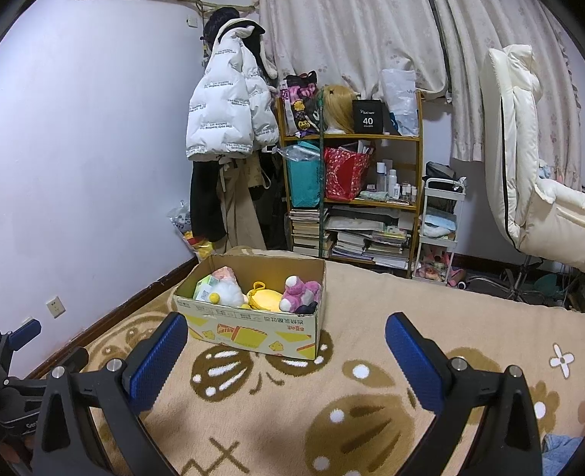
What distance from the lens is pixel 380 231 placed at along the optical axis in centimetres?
113.8

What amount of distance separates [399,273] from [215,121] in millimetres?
1164

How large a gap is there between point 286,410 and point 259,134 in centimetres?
105.4

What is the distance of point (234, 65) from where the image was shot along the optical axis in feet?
2.808

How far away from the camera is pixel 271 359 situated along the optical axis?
0.359 m

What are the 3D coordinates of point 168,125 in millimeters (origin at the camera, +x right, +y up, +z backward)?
(-718, 665, -1124)

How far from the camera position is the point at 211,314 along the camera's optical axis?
1.126 feet

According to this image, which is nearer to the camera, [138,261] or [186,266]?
[138,261]

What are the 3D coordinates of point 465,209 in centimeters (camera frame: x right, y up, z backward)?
(100.5, 17.3, -109.2)

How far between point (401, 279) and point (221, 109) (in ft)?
2.998

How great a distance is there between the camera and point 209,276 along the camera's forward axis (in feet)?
1.302

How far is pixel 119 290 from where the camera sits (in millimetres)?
1014

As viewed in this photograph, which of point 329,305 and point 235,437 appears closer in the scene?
point 235,437

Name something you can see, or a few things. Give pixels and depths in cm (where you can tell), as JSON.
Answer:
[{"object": "box", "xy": [249, 332], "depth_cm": 34.4}, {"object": "white cart", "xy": [439, 225], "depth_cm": 94.9}, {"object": "yellow plush", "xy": [267, 298], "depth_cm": 39.4}, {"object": "cream chair", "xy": [524, 164]}]

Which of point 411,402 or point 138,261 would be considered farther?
point 138,261

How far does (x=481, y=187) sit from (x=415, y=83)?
2.208 feet

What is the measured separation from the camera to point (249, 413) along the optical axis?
26.7 cm

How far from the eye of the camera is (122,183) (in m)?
0.966
